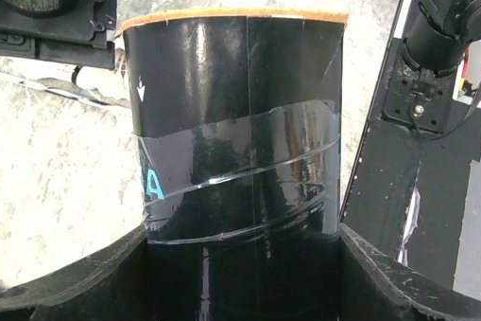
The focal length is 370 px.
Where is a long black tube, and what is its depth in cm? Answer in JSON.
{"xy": [237, 95], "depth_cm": 8.9}
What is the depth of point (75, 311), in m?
0.061
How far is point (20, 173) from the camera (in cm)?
38.1
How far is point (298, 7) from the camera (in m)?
0.467
